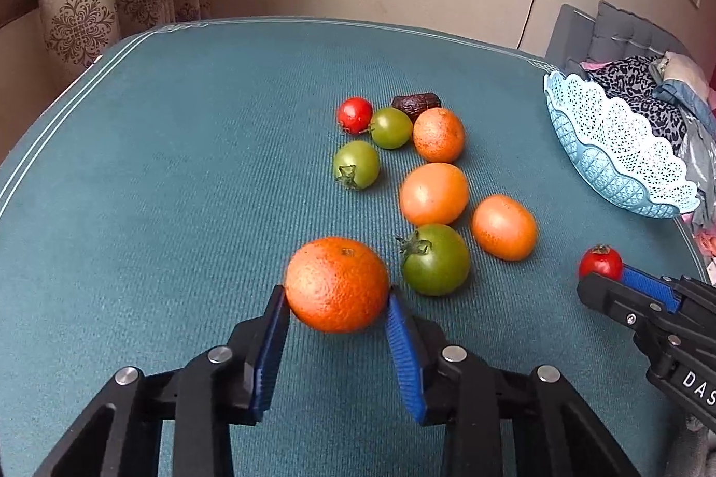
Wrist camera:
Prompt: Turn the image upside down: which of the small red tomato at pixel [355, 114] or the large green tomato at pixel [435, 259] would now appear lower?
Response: the small red tomato

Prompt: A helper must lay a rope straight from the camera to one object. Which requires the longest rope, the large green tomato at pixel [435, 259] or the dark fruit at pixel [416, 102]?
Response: the dark fruit

